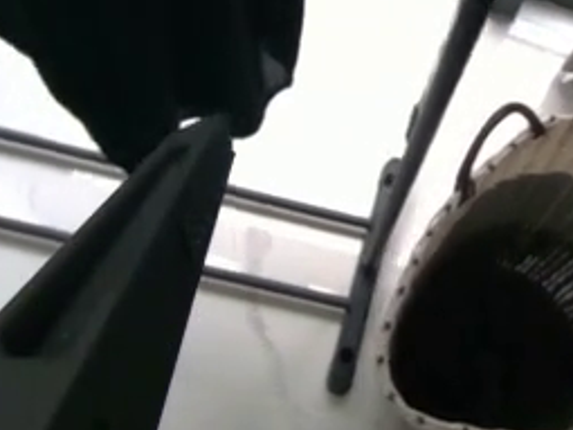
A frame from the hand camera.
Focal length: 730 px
What's the z-distance of point <335, 280> from the camera?
1.24 m.
What distance separates point <313, 205> from point <55, 226>?
0.40 m.
Tell me the distance from the camera to point <526, 383>.
1.16 m.
Along the viewing direction, how far away is point <55, 226>?
1.26 m.
depth of point <320, 336>
1.21 m.
For the log: distance between point <335, 280> and point <526, 383>?
0.36 m.
How far is point <569, 43> away from point <320, 336>?
0.78 m.
How far back from the lens is point <21, 215>?
1.27 m.
